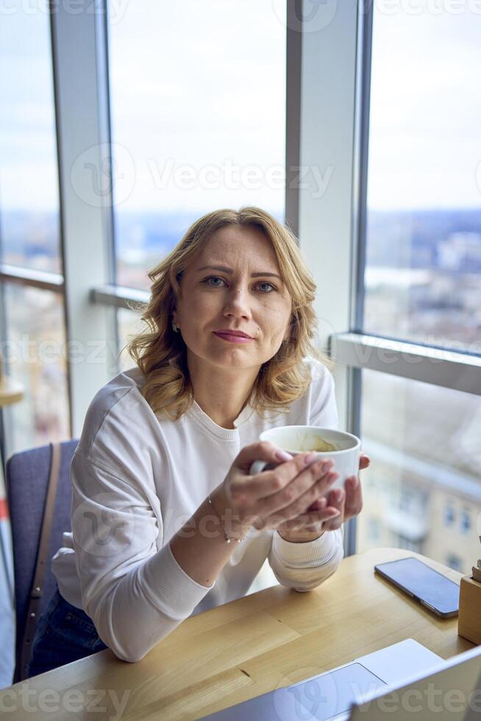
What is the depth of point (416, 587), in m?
1.141
